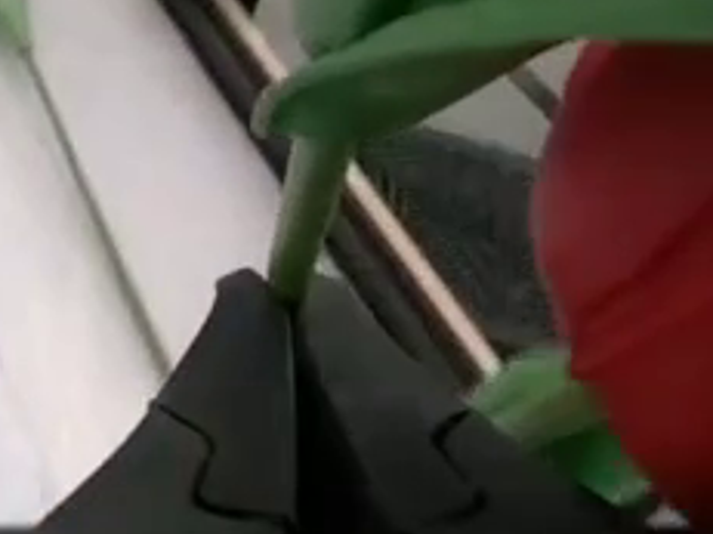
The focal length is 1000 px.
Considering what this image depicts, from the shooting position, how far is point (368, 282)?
0.446 metres

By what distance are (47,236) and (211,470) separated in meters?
0.358

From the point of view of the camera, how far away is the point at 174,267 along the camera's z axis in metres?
0.418

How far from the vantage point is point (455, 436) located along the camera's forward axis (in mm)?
74

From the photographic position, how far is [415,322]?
1.449 ft

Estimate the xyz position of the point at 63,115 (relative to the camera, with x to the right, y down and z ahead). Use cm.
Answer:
(-13.7, -7.0, 44.6)

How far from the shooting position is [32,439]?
349 mm

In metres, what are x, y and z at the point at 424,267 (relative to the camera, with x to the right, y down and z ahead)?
(0.028, -0.001, 0.459)

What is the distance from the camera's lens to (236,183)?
459mm

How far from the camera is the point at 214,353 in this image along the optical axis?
8.5 centimetres

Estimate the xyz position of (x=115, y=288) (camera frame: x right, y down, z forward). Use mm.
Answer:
(-98, 9, 399)

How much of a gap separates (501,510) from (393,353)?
26 millimetres

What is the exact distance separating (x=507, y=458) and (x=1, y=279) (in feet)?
1.134

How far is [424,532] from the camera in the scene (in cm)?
6.2

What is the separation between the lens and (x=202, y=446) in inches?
2.71
